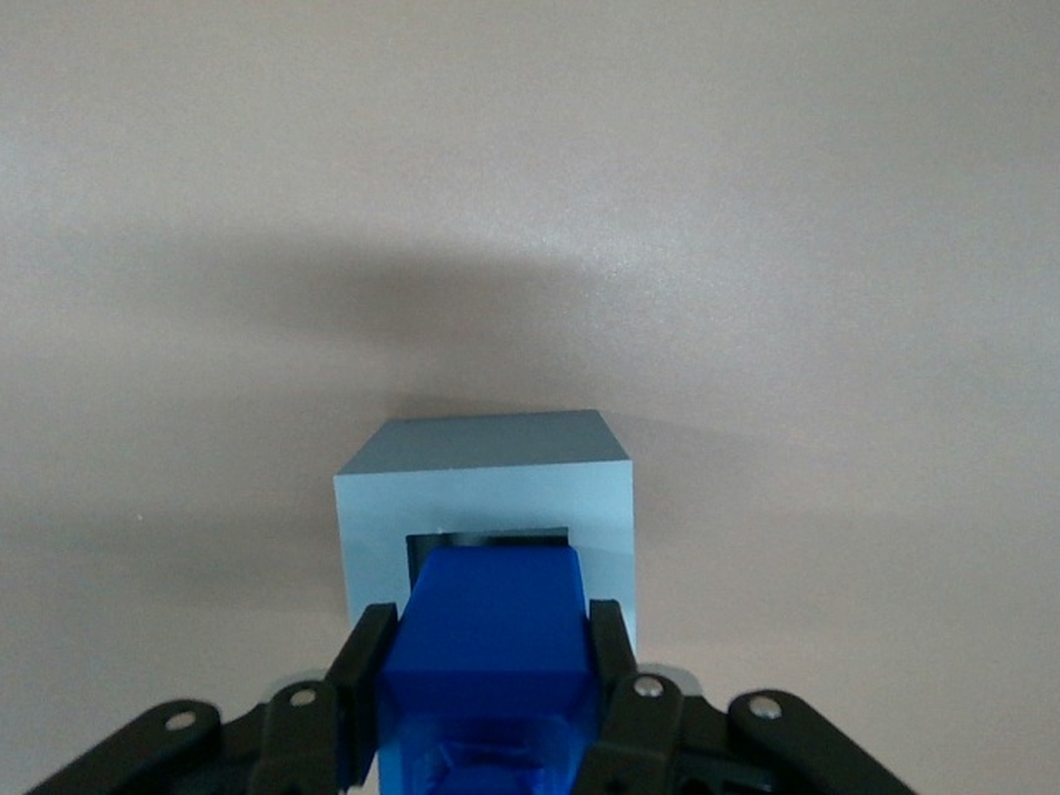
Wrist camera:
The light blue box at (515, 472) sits 189 mm from the camera.
